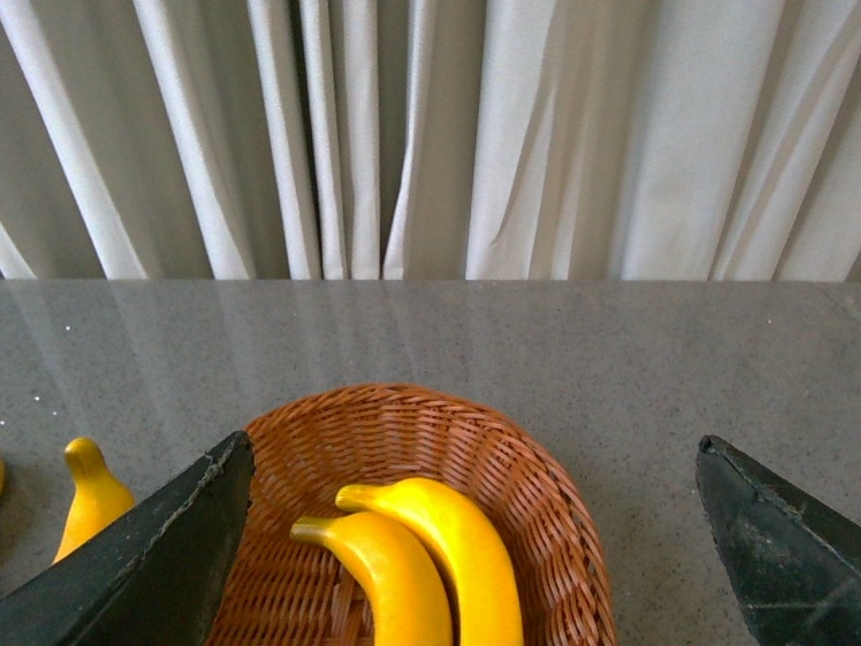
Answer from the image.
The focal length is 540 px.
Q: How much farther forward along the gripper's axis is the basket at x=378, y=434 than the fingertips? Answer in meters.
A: 0.213 meters.
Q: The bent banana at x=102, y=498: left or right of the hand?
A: Left.
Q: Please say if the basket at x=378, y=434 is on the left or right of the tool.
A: Left.
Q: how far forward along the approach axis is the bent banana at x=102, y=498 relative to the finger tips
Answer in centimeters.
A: 13.5 centimeters.
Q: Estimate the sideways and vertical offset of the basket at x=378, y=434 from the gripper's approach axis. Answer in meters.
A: 0.045 meters to the left and 0.183 meters down.
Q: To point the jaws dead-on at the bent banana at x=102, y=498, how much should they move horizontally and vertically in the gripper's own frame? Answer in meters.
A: 0.194 meters to the left and 0.163 meters down.
